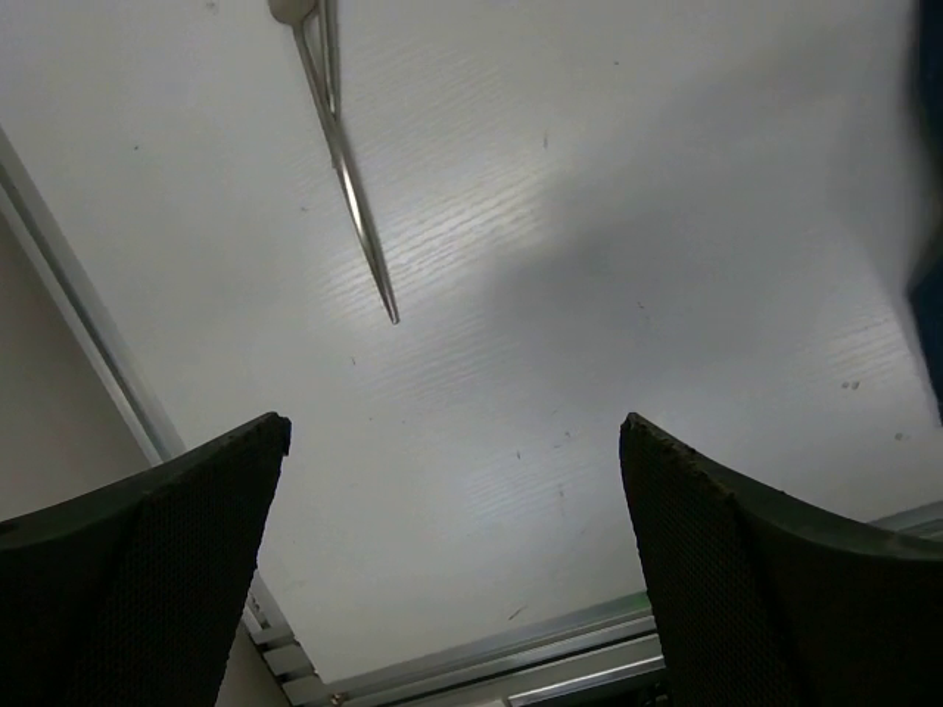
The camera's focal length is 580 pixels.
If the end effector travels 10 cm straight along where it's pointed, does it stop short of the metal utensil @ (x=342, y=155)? yes
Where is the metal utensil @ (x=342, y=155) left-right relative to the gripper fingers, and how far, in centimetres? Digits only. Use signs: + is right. -6.7
